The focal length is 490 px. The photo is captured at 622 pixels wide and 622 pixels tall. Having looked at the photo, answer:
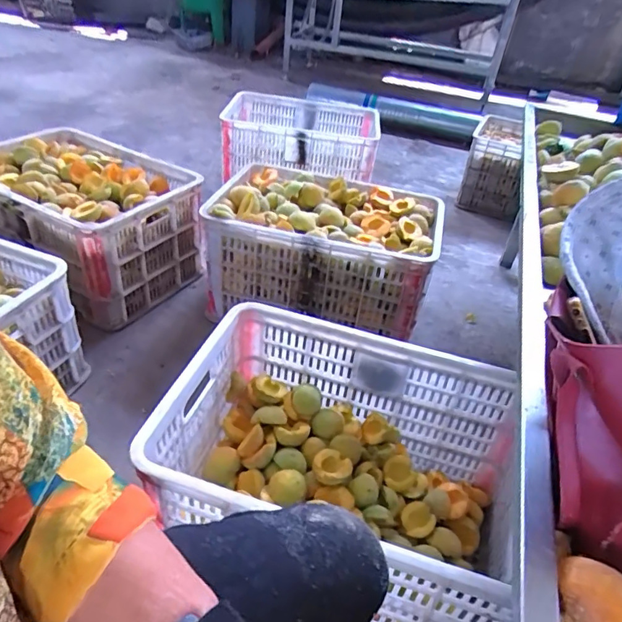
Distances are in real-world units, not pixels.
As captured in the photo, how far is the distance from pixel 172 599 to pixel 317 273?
2.627 ft

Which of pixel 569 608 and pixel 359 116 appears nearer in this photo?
pixel 569 608

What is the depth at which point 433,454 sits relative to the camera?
0.914 meters

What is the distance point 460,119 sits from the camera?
231.1cm

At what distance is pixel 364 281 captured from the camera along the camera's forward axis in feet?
3.350

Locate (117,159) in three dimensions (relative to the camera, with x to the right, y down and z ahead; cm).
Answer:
(-49.1, -38.6, 125.7)

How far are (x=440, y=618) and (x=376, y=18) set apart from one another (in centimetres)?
262.8

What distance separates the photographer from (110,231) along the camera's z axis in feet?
3.336

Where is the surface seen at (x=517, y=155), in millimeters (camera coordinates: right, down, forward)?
(726, -546, 1734)

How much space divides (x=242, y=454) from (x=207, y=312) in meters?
0.490

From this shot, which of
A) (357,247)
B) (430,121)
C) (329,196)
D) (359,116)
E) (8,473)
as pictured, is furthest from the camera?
(430,121)

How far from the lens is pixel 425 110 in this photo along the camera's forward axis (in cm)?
244.5

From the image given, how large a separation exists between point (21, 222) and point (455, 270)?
3.773ft

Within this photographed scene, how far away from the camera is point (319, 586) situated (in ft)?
1.314

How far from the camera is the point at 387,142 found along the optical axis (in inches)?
88.52

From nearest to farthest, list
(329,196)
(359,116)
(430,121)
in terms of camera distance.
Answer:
(329,196) → (359,116) → (430,121)

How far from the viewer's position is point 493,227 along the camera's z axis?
64.91 inches

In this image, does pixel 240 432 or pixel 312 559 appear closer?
pixel 312 559

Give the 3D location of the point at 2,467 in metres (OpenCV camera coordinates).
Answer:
(-0.167, 0.084, 0.267)

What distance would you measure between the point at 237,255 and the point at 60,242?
1.228 feet

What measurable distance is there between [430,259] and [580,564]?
0.697 metres

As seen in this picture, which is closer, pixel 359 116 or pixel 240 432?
pixel 240 432

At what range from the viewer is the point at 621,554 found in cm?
40.8
